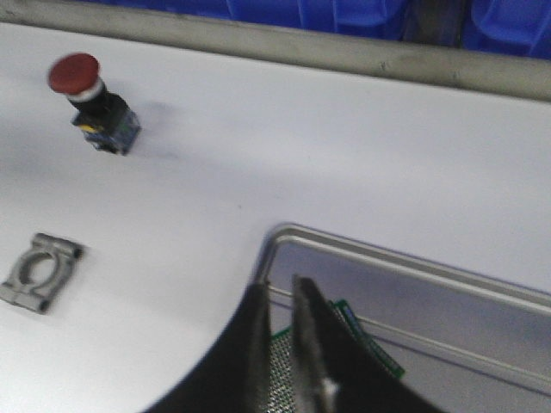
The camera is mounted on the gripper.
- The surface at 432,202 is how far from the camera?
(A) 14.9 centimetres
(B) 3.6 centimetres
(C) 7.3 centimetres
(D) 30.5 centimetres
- D
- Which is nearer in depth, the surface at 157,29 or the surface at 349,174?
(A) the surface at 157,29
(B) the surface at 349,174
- B
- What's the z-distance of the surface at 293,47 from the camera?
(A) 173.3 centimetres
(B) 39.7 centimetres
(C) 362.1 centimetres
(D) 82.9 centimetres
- B
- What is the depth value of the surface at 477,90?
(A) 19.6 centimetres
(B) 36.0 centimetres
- B
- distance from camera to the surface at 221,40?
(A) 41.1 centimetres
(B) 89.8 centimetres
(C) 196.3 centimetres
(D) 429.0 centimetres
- A
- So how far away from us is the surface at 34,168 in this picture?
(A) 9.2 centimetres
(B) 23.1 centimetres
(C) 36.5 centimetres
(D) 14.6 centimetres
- C
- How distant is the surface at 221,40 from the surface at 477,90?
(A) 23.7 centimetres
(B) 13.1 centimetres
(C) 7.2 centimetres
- A
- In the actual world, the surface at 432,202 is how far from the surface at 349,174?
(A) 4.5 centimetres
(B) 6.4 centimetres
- B
